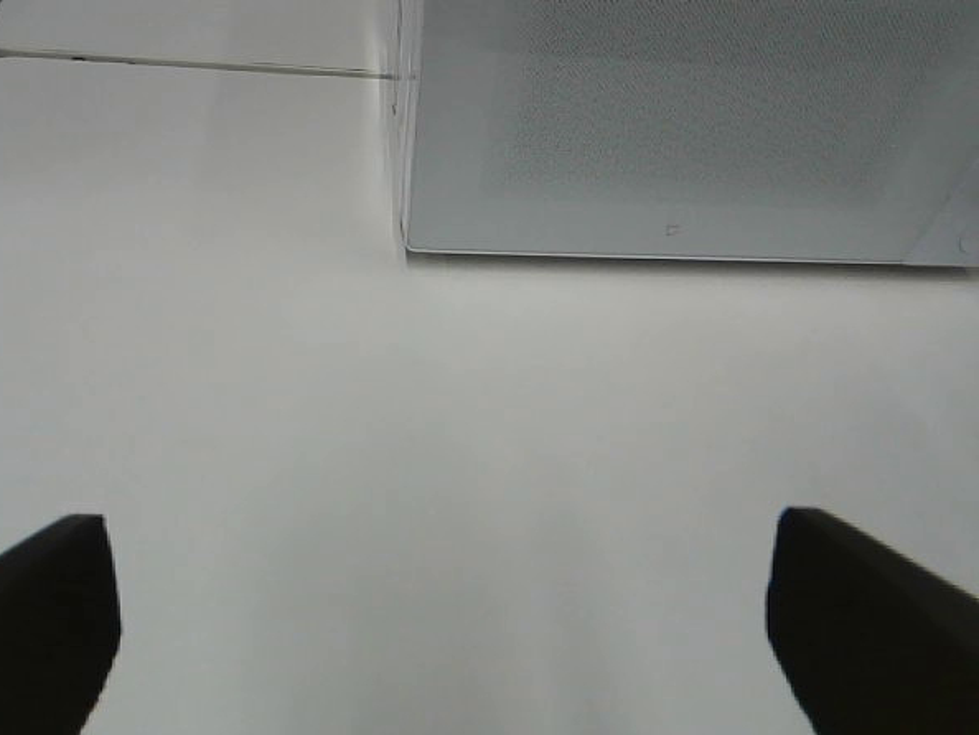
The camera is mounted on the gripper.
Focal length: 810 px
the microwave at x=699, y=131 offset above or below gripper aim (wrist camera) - up 1.2 in
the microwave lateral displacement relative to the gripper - right 5.7 in
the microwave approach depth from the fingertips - 14.6 in
